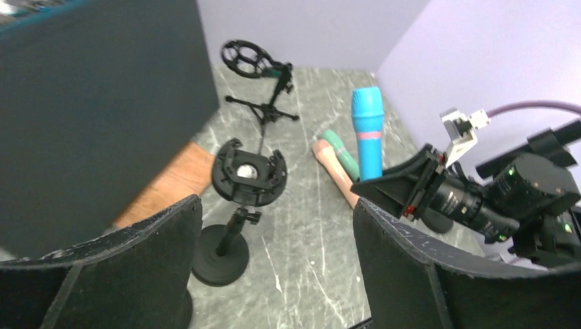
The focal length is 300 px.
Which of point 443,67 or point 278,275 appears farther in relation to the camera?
point 443,67

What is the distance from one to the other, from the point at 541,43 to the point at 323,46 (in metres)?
0.531

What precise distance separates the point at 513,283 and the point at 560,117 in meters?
0.846

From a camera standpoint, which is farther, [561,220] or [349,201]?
[349,201]

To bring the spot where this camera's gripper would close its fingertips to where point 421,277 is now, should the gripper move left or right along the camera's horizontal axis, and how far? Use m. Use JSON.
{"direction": "right", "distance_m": 0.039}

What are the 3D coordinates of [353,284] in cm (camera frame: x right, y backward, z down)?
(13.1, -60.4, 24.3)

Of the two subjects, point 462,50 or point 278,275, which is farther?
point 462,50

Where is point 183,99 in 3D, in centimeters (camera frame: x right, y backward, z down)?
(-20.0, -55.4, -12.6)

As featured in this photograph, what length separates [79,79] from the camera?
362 mm

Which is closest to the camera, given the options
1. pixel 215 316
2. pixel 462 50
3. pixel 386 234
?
pixel 386 234

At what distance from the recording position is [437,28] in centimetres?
87.6

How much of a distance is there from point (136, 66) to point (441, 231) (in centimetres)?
77.8

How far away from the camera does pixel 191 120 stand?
0.596 metres

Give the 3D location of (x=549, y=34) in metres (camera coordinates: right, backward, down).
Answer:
(0.581, -0.654, -0.294)

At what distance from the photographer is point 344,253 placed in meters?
0.635

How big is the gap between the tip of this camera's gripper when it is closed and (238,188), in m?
0.260

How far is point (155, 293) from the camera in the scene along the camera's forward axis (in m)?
0.096

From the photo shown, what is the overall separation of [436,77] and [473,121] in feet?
2.037

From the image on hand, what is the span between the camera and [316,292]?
56.6 centimetres

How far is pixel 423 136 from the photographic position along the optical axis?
3.146 ft

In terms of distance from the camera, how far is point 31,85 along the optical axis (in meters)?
0.317

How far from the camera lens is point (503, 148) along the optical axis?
760 mm

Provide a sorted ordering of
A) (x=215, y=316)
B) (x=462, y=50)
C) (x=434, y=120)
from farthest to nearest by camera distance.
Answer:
(x=434, y=120), (x=462, y=50), (x=215, y=316)

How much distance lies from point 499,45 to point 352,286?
69.6 centimetres

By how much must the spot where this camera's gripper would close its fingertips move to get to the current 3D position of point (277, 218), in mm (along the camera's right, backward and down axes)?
(-19, -471, 93)

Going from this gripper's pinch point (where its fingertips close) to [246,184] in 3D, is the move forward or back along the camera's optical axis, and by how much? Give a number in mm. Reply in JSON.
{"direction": "forward", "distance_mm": 240}

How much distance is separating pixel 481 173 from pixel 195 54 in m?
0.639
